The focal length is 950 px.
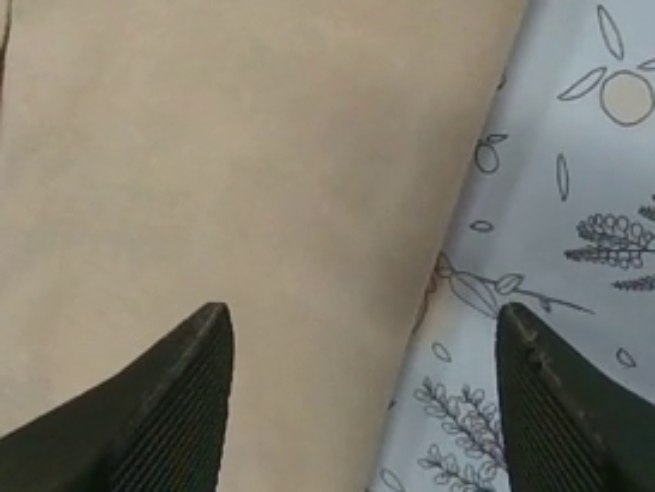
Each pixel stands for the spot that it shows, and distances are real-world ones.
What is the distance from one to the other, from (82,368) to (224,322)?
113 millimetres

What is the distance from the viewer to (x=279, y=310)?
0.208 m

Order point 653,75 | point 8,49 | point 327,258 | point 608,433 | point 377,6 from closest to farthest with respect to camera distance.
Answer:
point 608,433, point 653,75, point 377,6, point 327,258, point 8,49

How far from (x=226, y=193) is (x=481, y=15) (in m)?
0.071

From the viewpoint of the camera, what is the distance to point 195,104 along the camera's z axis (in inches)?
7.91

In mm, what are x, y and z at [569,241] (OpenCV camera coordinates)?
(44, -1, 170)

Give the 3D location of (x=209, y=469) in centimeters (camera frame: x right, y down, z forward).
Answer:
(-1.6, 3.0, 13.1)

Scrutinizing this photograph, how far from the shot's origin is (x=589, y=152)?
0.162 meters

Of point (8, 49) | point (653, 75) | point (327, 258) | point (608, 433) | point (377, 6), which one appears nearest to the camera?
point (608, 433)

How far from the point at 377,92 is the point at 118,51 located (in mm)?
63

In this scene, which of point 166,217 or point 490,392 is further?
point 166,217

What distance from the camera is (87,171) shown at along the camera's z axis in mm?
223

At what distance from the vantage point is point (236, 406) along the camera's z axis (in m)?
0.222

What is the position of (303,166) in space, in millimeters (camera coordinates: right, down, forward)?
(-5, -16, 193)

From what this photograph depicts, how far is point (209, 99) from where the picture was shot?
19.9 centimetres

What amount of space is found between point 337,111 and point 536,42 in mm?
43

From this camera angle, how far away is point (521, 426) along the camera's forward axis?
0.408 ft

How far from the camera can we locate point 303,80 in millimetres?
186

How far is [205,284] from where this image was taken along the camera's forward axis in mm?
216

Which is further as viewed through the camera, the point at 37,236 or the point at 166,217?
the point at 37,236

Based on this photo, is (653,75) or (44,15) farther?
(44,15)

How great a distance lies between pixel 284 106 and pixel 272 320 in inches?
1.91
